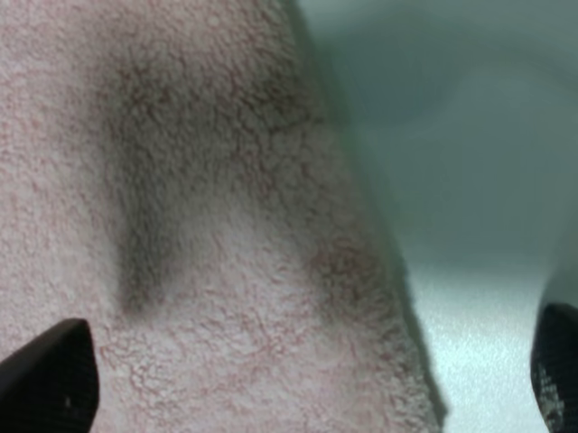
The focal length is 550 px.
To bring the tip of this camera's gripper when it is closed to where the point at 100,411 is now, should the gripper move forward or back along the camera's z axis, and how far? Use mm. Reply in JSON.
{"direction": "forward", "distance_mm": 22}

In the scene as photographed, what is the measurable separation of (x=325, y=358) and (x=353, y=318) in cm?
1.2

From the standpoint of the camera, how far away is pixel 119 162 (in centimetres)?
12.4

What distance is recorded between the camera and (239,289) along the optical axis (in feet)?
0.411

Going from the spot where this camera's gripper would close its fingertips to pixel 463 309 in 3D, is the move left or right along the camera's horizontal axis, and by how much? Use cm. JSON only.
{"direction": "right", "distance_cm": 3.3}

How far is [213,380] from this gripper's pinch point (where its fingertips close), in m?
0.026

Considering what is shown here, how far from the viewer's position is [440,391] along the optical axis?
0.124 metres

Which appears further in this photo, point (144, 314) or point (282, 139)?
point (144, 314)

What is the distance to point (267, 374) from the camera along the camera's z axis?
5.05 inches

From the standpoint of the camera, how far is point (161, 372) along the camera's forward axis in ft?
0.449

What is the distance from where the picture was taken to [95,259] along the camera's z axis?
134mm

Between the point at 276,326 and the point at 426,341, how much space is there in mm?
33

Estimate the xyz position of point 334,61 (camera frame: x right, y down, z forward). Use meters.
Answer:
(0.008, -0.031, 0.109)

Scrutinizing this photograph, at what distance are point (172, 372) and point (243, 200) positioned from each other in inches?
1.94

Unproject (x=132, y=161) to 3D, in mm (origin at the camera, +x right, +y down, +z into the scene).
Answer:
(-36, -13, 123)

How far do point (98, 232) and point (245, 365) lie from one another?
0.047m

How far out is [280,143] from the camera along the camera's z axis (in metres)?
0.113

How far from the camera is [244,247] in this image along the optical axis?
12.2 centimetres

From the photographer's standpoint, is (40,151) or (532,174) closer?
(532,174)

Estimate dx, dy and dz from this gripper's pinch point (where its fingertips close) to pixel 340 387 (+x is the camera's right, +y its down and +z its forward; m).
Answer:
(0.007, 0.008, 0.000)

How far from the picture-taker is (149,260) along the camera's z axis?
130 millimetres

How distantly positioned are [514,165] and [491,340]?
3.8cm

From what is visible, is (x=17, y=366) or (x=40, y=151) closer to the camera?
(x=17, y=366)

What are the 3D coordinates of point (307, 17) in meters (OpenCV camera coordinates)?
(0.003, -0.040, 0.108)

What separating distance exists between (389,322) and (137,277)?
0.060m
